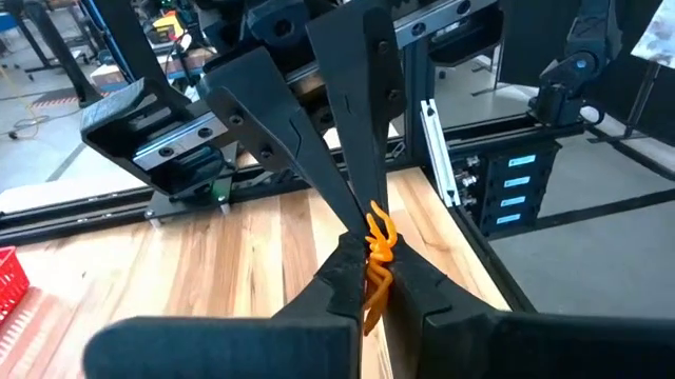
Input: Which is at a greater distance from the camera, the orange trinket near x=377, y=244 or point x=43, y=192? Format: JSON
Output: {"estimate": "point x=43, y=192"}
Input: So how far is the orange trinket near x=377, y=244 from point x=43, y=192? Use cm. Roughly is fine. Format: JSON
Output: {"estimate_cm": 78}
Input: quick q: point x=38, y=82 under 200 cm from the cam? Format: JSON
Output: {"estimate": false}
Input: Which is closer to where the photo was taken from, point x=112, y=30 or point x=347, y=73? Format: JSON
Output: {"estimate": "point x=347, y=73"}
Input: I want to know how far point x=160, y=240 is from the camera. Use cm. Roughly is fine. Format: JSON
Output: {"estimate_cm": 49}
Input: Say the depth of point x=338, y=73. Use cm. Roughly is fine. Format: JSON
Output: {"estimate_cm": 12}
